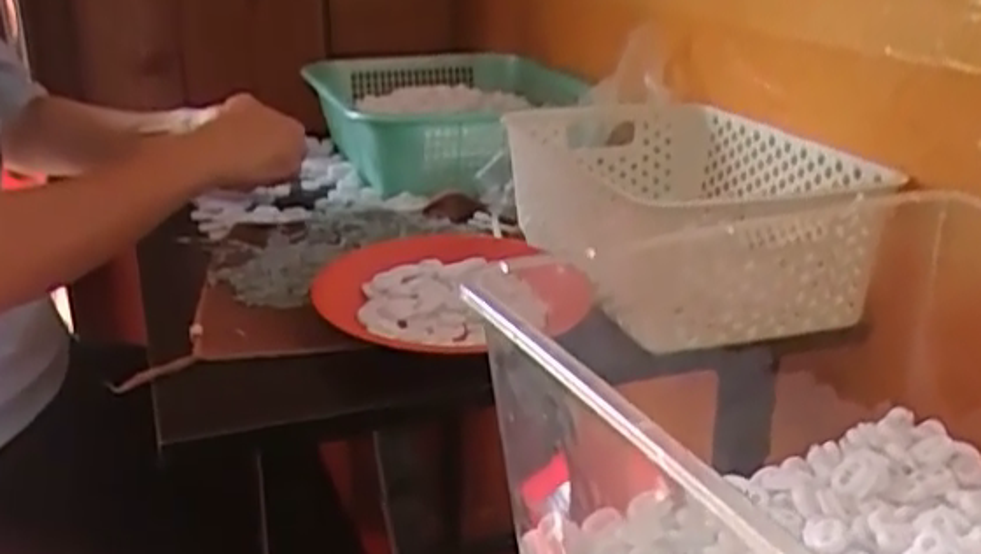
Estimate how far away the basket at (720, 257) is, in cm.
83.1
